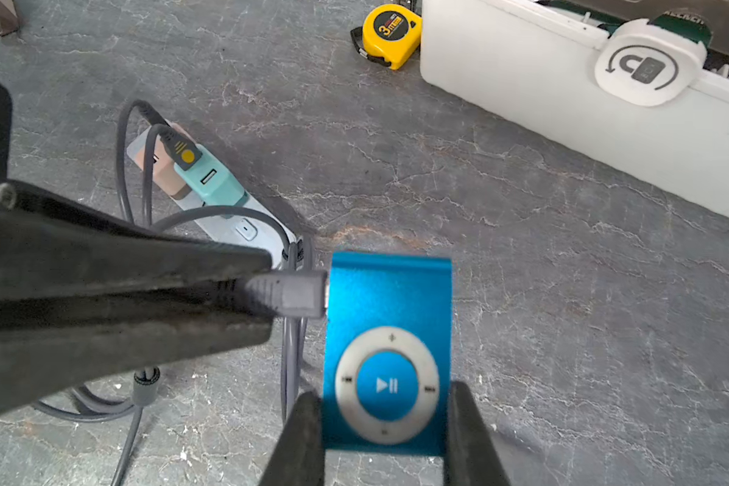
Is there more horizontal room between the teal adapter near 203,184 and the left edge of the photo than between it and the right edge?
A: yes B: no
B

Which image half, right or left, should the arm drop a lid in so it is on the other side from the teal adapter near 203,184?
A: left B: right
B

